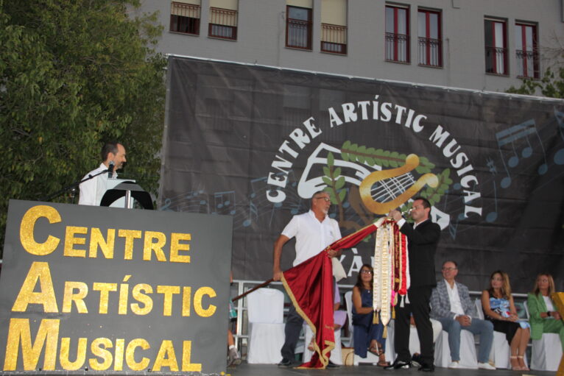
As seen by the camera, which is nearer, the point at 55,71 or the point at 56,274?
the point at 56,274

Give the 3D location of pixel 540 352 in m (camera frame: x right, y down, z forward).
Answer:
(3.31, 2.11, 8.26)

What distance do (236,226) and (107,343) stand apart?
4419 millimetres

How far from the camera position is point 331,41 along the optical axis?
16.4 metres

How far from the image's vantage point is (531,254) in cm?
929

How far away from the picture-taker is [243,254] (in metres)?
8.38

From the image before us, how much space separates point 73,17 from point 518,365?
807cm

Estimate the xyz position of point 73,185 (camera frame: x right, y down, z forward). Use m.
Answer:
(-1.51, -0.02, 4.69)

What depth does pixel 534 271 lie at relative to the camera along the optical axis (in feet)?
30.3

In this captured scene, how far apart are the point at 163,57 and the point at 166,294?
33.5 feet

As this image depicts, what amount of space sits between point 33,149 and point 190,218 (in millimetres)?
6143

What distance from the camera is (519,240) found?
30.6 feet

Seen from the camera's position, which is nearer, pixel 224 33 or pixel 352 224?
pixel 352 224

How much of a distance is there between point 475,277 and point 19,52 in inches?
281

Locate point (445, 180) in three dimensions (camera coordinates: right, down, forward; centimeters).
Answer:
(236, -11, 930)

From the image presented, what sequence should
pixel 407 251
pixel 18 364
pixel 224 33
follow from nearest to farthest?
pixel 18 364 < pixel 407 251 < pixel 224 33

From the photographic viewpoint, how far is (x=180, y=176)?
8258 millimetres

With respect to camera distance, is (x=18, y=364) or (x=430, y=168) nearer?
(x=18, y=364)

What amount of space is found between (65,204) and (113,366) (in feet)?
3.54

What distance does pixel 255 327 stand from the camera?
7637 mm

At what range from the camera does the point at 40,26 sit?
32.3 feet

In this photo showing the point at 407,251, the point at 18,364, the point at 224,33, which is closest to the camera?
the point at 18,364

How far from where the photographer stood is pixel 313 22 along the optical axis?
16.2m
